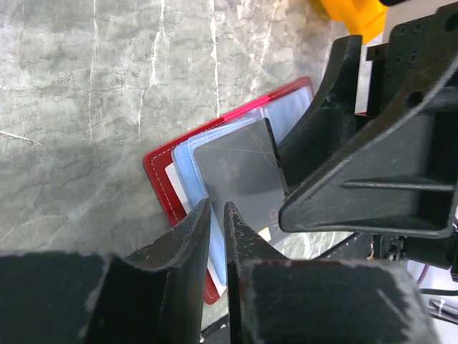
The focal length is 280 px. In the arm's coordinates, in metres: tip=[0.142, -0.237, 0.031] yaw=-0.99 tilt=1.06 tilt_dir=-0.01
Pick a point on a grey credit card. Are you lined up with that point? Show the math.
Grey credit card: at (239, 168)
Going straight down, the gripper lands at: (192, 202)
Offset right in the image ≈ 0.026 m
Offset up in the image ≈ 0.020 m
Image right, in the arm's axes = (cos(yaw), sin(yaw)) = (cos(-0.99), sin(-0.99)) = (0.549, -0.836)
Image up, in the arm's axes = (-sin(yaw), cos(yaw)) = (0.836, 0.549)
Move = offset right * image right + offset up * image up = 0.026 * (0.549, -0.836) + 0.020 * (0.836, 0.549) = (0.031, -0.011) m
New position = tip + move = (0.142, -0.237) + (0.031, -0.011) = (0.173, -0.248) m
Distance to move = sqrt(0.031^2 + (-0.011)^2) = 0.033 m
Lined up (within 0.02 m)? 0.033 >= 0.02, so no
